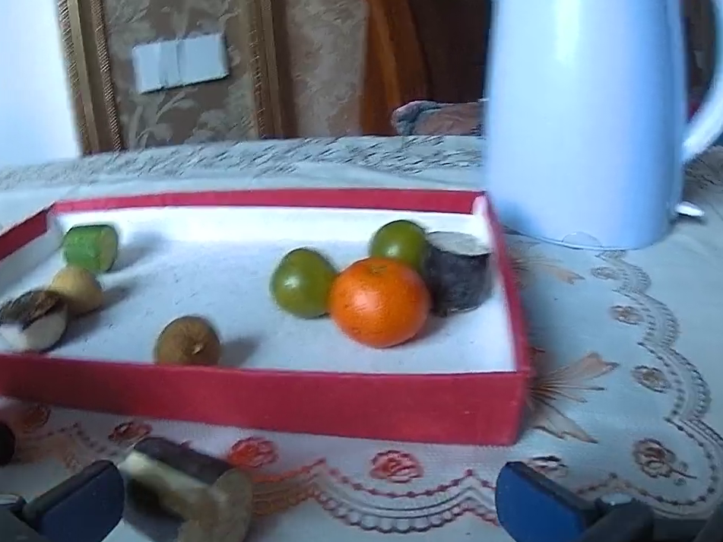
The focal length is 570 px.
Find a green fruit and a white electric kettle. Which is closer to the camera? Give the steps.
Green fruit: at (302, 277), depth ~ 26.5 cm
White electric kettle: at (590, 136), depth ~ 31.3 cm
Depths: 26.5 < 31.3
Closer to the camera: green fruit
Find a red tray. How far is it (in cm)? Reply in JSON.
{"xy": [193, 252], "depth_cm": 36.4}
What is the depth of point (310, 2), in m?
1.093
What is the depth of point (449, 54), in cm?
118.0
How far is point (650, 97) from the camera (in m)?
0.294
